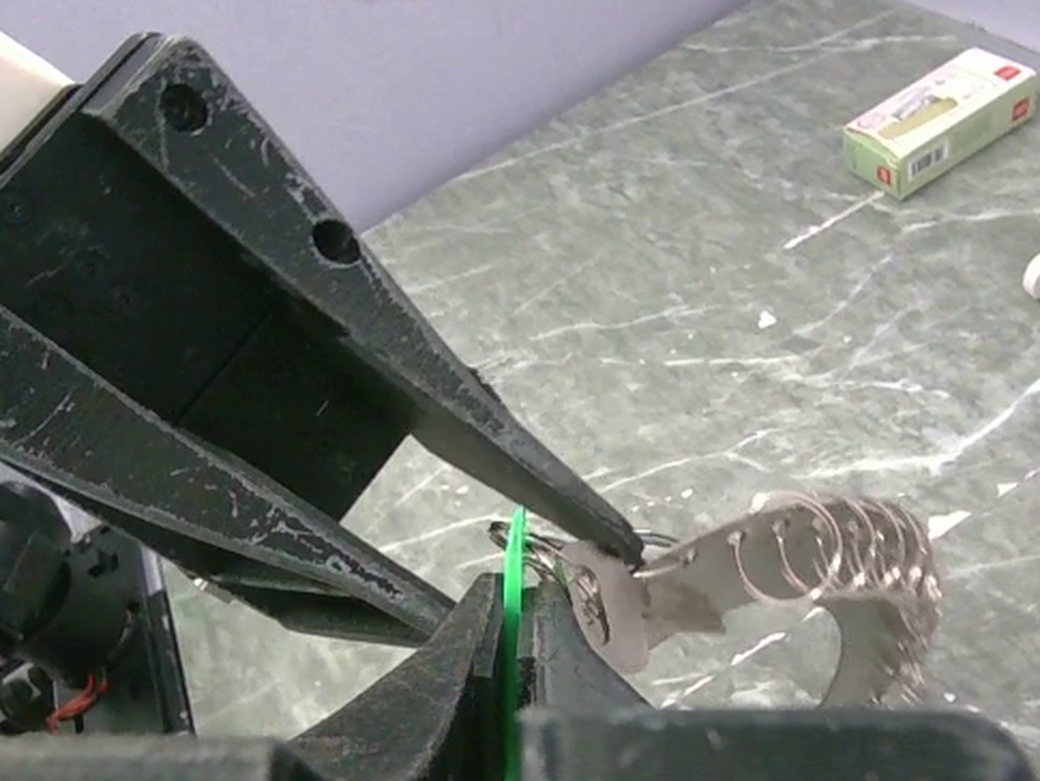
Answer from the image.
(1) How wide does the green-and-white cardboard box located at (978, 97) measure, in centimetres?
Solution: 5.9
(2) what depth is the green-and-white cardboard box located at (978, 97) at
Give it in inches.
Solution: 21.3
